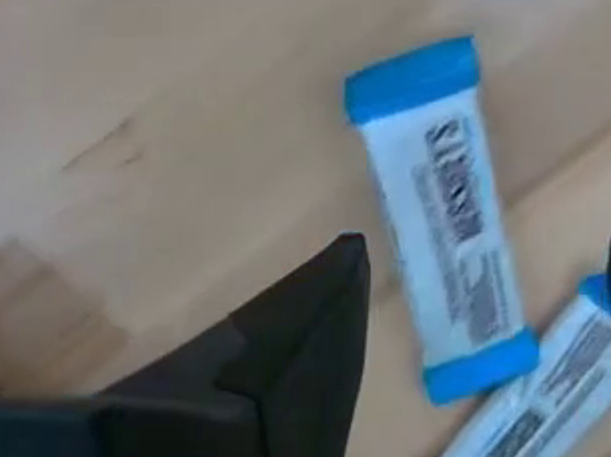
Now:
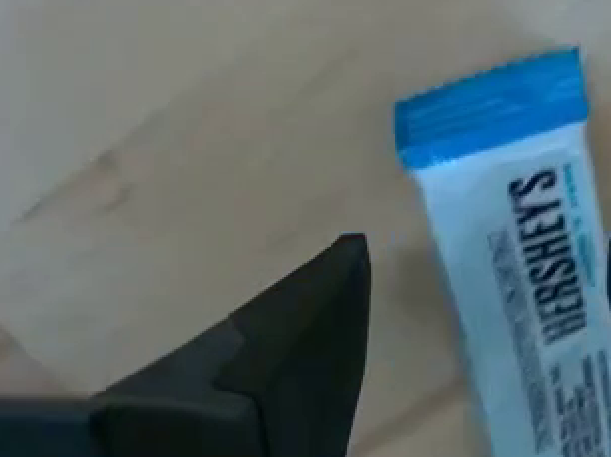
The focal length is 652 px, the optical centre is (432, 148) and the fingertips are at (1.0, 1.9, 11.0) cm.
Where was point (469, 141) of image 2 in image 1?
[396, 103]
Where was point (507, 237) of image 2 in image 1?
[425, 170]
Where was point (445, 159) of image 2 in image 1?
[380, 116]
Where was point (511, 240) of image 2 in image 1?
[428, 171]
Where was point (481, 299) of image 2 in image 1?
[410, 215]
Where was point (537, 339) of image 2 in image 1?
[449, 242]
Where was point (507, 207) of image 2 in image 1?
[425, 149]
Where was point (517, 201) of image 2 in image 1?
[432, 144]
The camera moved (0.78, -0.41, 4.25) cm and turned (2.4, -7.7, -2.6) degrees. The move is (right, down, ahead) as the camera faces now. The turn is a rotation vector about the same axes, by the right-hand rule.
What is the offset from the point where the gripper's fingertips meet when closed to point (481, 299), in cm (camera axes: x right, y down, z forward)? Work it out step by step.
Same point in image 1: (410, 215)
Lens distortion: small
With the camera's turn undone = (410, 215) rotated by (-2.4, 7.7, 2.6) degrees = (494, 244)
Shift in y = 244 - 299 = -55 px
Pixels from centre = 244 - 148 = 96 px
Depth = (focal length * move down - pixels from centre * move ahead) / shift = (652 * (-0.41) - 96 * 4.25) / (-55) = (-267.32 - 408) / (-55) = -675.32 / (-55) = 12.3 cm
Right of the camera = (x - centre x) * depth / focal length = (481 - 432) * 12.3 / 652 = 0.9 cm
Down from the camera = (y - centre y) * depth / focal length = (299 - 148) * 12.3 / 652 = 2.8 cm
Offset = (right, down, depth) - fingertips = (0.9, 2.8, 12.3) - (1.0, 1.9, 11.0) = (-0.1, 0.9, 1.3) cm
If I closed now, would that point be between the fingertips? maybe
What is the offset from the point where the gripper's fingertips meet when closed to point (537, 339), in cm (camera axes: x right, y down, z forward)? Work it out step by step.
Same point in image 1: (449, 242)
Lens distortion: small
With the camera's turn undone = (449, 242) rotated by (-2.4, 7.7, 2.6) degrees = (533, 274)
Shift in y = 274 - 339 = -65 px
Pixels from centre = 274 - 148 = 126 px
Depth = (focal length * move down - pixels from centre * move ahead) / shift = (652 * (-0.41) - 126 * 4.25) / (-65) = (-267.32 - 535.5) / (-65) = -802.82 / (-65) = 12.4 cm
Right of the camera = (x - centre x) * depth / focal length = (537 - 432) * 12.4 / 652 = 2.0 cm
Down from the camera = (y - centre y) * depth / focal length = (339 - 148) * 12.4 / 652 = 3.6 cm
Offset = (right, down, depth) - fingertips = (2.0, 3.6, 12.4) - (1.0, 1.9, 11.0) = (1.0, 1.7, 1.4) cm
If I closed now, would that point be between the fingertips? no
